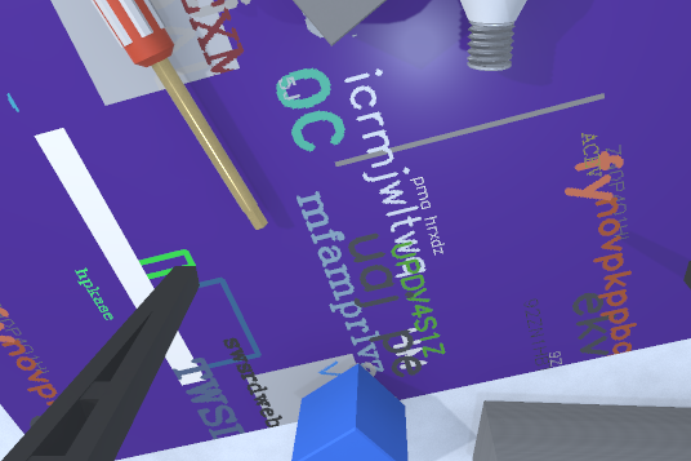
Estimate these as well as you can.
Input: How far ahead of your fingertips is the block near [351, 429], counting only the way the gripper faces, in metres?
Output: Approx. 0.091 m.
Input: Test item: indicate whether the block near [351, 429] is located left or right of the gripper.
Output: Left.
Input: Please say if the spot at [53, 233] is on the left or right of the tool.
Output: Left.
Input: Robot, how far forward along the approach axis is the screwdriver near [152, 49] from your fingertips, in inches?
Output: Approx. 4.6 in.
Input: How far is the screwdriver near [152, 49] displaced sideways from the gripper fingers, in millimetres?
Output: 96 mm left.
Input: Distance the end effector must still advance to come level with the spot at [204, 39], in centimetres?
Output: Approx. 13.3 cm.
